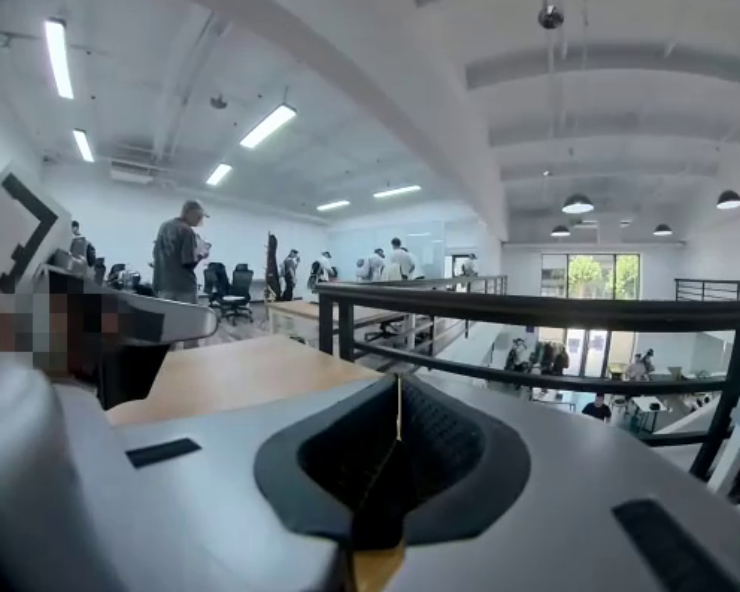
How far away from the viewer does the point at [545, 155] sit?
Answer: The depth is 3.06 m.
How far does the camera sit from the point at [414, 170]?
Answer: The camera is 4.63 m from the point at [414, 170].
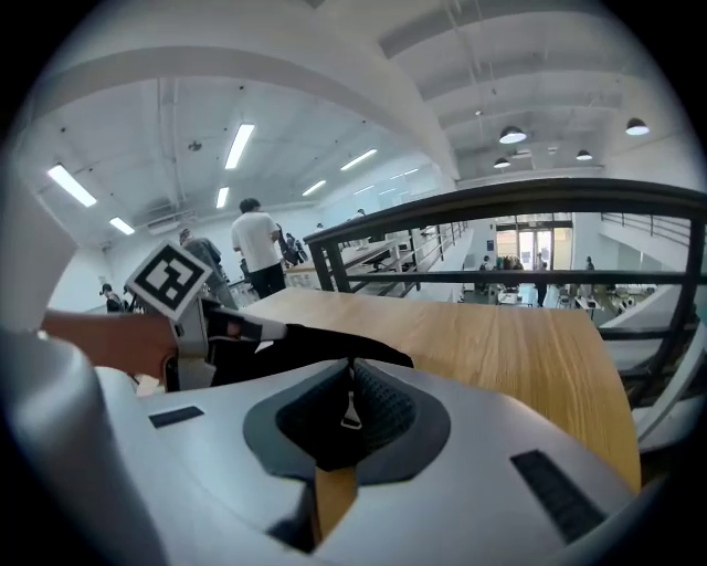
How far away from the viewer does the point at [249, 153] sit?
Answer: The depth is 3.08 m.
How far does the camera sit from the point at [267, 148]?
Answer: The camera is 3.22 m from the point at [267, 148].
